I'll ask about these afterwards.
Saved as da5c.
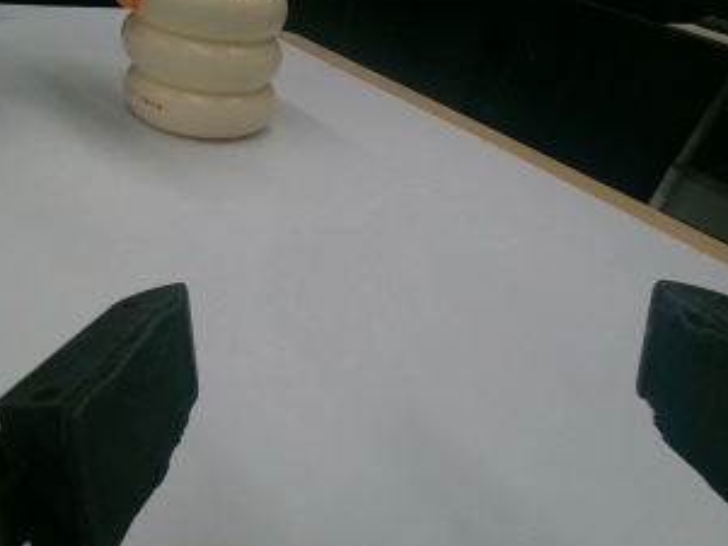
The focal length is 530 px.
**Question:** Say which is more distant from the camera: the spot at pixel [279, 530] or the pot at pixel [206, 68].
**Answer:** pot at pixel [206, 68]

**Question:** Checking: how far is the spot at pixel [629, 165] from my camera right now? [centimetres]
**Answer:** 157.4

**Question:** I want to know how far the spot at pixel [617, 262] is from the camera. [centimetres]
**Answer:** 34.5

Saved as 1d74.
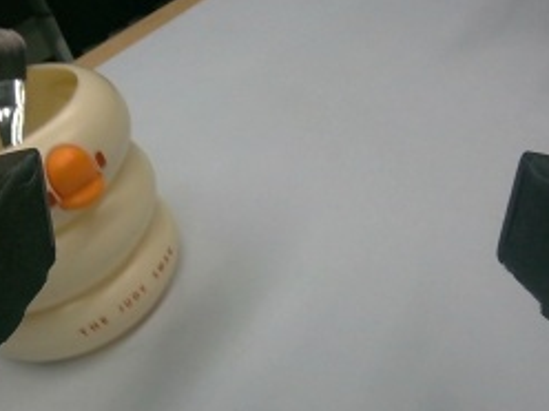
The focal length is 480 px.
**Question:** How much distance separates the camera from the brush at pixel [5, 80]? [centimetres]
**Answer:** 19.8

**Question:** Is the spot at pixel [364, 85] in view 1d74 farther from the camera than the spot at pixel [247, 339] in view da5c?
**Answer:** yes

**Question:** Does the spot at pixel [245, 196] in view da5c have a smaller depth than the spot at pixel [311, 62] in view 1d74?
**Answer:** yes

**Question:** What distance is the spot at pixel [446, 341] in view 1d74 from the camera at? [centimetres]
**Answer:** 18.4

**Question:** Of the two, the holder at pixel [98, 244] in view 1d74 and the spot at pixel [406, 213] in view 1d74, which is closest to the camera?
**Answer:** holder at pixel [98, 244] in view 1d74

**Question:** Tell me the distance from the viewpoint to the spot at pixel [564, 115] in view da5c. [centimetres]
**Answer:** 157.0

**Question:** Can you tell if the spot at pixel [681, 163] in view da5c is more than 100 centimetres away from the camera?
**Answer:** yes

